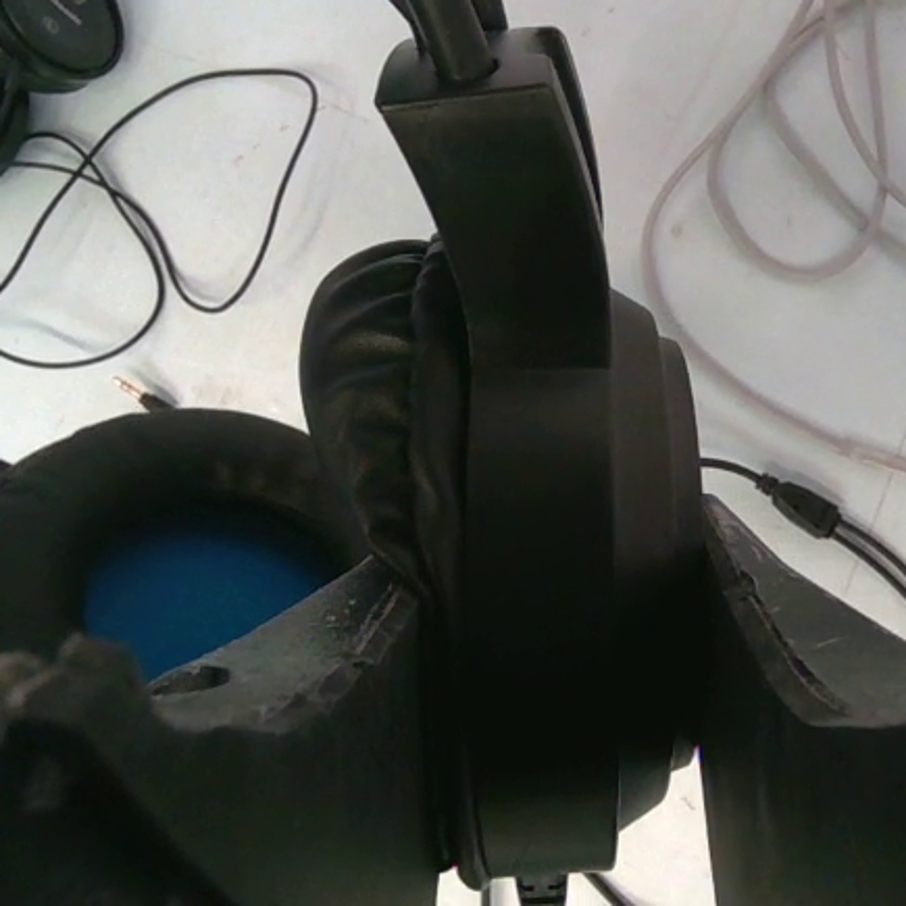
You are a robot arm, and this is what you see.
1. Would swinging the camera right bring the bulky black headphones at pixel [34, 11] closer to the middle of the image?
no
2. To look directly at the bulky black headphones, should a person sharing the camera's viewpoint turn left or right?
left
